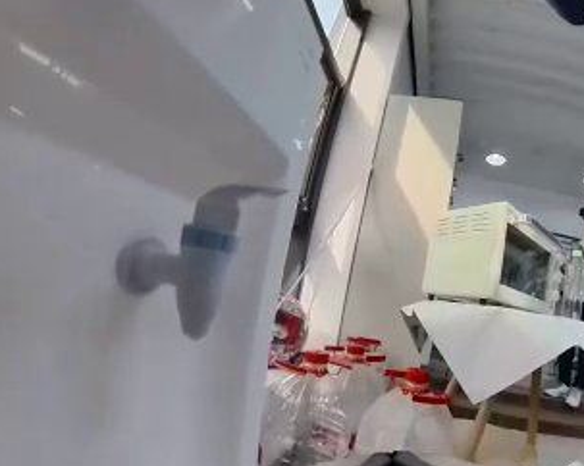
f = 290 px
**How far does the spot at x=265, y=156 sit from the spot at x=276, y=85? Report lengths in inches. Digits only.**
1.7

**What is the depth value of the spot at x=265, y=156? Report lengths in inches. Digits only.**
7.2

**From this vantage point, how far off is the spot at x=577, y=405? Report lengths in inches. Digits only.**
51.8

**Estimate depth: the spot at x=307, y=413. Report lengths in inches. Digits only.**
25.8

